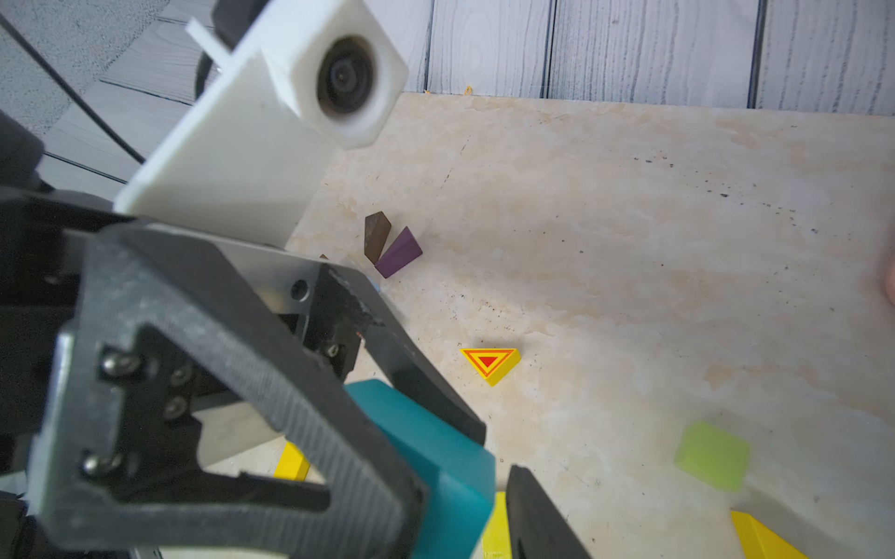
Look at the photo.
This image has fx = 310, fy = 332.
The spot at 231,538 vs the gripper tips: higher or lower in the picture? lower
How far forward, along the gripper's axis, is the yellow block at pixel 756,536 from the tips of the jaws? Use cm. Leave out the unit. 4.3
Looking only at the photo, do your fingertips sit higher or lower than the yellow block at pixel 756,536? higher
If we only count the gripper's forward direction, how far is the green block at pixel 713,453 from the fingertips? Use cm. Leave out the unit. 7.7
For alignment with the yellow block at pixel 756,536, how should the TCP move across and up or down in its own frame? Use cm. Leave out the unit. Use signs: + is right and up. 18.2, -10.9
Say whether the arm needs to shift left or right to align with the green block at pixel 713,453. right
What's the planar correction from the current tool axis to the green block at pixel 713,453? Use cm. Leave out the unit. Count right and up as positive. 17.4, -8.5
